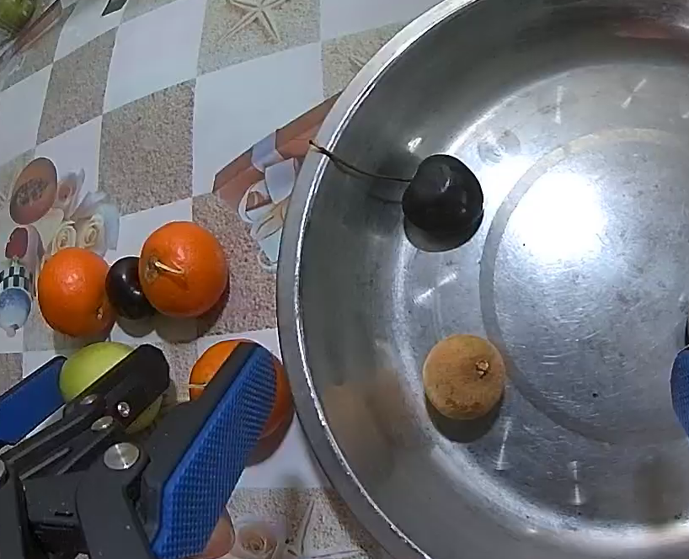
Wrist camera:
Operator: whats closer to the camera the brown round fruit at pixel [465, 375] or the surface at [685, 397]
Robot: The surface at [685, 397]
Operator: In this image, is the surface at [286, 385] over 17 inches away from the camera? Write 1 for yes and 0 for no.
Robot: 0
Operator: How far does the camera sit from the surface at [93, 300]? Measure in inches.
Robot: 8.3 inches
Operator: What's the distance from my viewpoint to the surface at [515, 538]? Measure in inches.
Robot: 5.9 inches
